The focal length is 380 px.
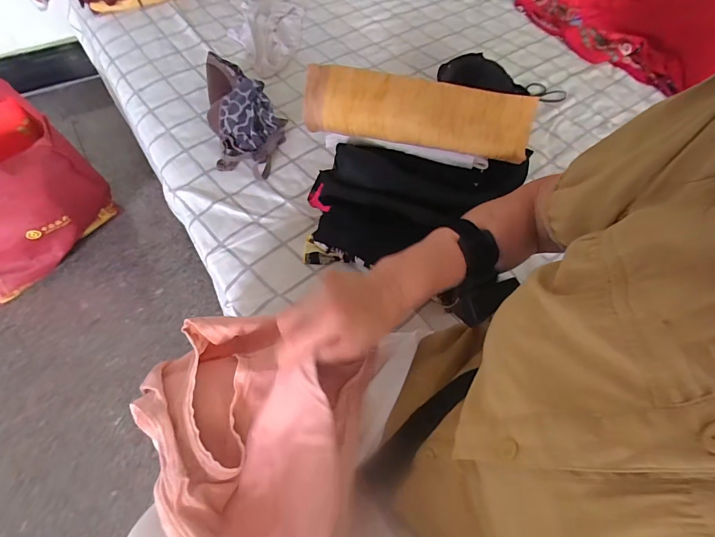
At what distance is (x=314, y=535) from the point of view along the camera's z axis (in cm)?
28.2

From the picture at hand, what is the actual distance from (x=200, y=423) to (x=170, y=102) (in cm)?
66.3

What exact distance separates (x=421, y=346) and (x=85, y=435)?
786 millimetres

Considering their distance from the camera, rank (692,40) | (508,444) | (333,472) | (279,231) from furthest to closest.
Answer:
(692,40)
(279,231)
(333,472)
(508,444)

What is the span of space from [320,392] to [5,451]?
2.873 feet

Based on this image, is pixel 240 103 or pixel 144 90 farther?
pixel 144 90

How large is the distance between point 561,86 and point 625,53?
0.706 feet

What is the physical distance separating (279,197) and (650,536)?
1.907 ft

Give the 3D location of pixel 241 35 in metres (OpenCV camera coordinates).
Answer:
(-0.266, -0.530, 0.864)

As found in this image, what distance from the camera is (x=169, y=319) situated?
92.7 centimetres

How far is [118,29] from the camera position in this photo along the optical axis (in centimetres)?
90.0

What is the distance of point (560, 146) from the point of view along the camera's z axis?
0.744m

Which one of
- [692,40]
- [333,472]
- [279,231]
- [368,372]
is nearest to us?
[333,472]

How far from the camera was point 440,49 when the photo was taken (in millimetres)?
905

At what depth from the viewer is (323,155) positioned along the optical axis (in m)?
0.690

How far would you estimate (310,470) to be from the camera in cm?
30.9

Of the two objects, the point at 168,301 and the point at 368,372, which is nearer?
the point at 368,372

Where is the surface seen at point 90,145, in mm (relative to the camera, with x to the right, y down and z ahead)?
(-940, -433, 1333)

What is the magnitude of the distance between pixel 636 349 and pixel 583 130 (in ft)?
2.492

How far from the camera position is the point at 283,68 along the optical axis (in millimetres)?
805

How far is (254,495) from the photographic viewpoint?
1.106 ft

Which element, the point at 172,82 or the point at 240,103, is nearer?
the point at 240,103

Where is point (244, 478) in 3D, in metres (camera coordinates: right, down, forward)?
(-0.103, 0.191, 0.346)
